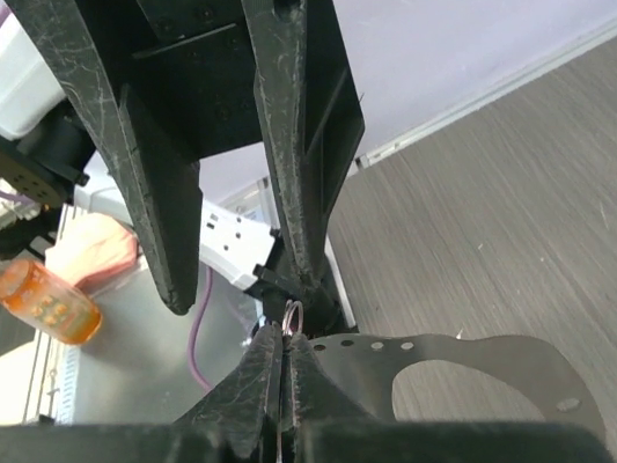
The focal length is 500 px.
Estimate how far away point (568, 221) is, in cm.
54.7
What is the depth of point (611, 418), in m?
0.43
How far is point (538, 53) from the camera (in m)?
0.76
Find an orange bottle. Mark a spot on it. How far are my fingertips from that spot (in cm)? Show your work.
Where the fingertips would meet: pixel (282, 341), depth ≈ 14.9 cm
Orange bottle: pixel (41, 298), depth ≈ 75.1 cm
Ahead = object depth - fingertip depth = 75.1 - 14.9 = 60.2 cm
Right of the fingertips ≈ -37.6 cm
Down from the fingertips ≈ 0.8 cm
Straight-line distance = √(ahead² + right² + down²) = √(60.2² + (-37.6)² + 0.8²) = 71.0 cm
